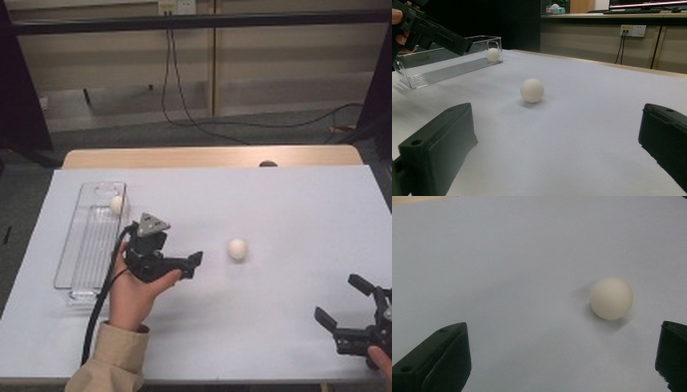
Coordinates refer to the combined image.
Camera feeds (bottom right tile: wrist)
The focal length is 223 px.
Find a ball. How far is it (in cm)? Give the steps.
Pixel: (612, 299)
Opposite edges: (588, 299), (633, 299)
Size in the image = 633 - 588 = 45 px
Actual size: about 3.8 cm
Depth = focal length * actual size / size in the image = 223 * 3.8 / 45 = 18.8 cm
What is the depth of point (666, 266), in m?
0.286
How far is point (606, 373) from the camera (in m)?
0.184
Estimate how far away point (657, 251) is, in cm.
30.2
